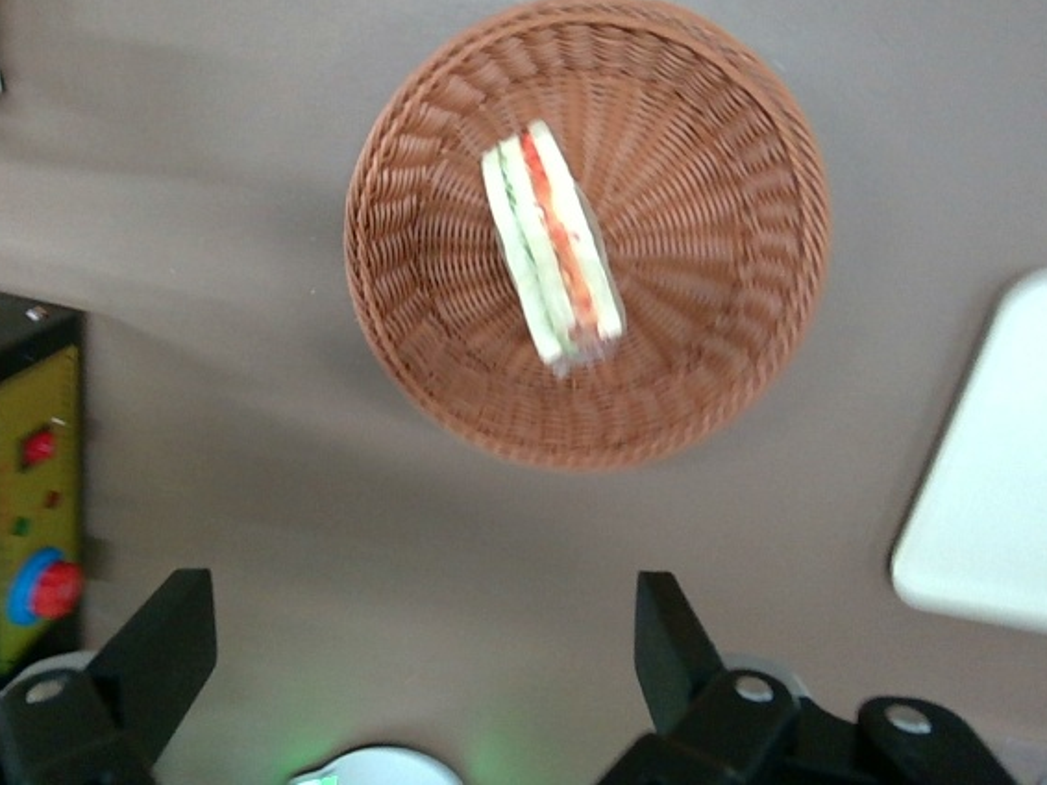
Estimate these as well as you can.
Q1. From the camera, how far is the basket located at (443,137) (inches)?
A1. 18.0

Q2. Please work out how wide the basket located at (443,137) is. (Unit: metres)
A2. 0.288

